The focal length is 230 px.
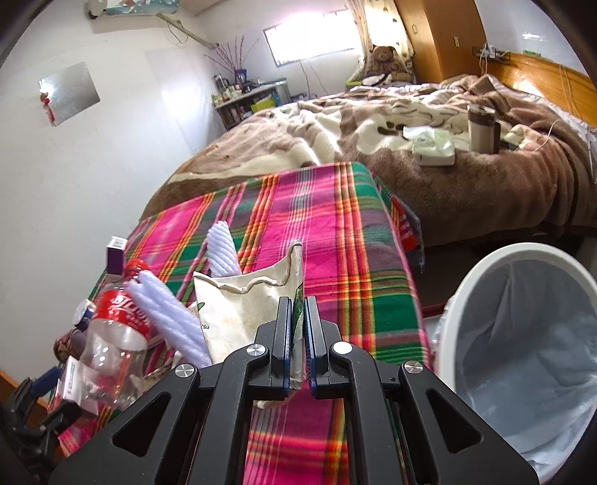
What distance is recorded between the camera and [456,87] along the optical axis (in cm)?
90.7

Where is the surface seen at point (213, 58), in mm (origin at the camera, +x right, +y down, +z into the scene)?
(-886, -2130, 1804)

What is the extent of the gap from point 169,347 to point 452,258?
565 millimetres

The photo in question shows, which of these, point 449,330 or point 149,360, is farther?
point 149,360

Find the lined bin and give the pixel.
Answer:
[522,336]

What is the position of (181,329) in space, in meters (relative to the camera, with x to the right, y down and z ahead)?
(-0.083, 0.060, 0.151)

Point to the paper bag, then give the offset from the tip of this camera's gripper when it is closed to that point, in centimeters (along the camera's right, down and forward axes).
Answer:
(246, 310), offset (-2.6, -0.2, -0.5)

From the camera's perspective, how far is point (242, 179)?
1.980ft

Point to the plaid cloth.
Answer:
[328,224]

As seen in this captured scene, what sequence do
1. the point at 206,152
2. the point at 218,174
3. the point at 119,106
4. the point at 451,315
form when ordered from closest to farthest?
the point at 451,315, the point at 218,174, the point at 206,152, the point at 119,106

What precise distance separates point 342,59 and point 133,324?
2.685 m

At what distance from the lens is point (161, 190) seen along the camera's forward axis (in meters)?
0.696

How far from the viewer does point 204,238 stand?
1.126 ft

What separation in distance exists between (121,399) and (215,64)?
288.1 centimetres

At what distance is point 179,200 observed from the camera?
0.617 m

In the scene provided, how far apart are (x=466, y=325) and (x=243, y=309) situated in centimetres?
18.4

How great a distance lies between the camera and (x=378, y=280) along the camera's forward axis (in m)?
0.194

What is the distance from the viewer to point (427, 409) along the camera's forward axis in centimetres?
4.4

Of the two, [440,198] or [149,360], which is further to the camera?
[440,198]

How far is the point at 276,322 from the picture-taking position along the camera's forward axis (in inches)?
3.77
